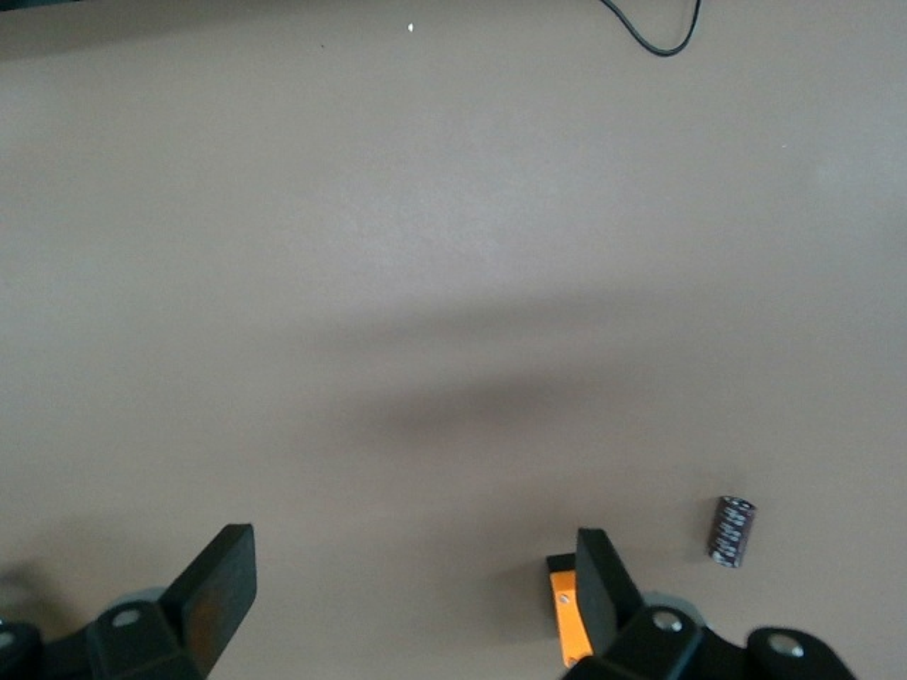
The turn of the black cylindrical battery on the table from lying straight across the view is 80°.
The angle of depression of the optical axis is 82°.
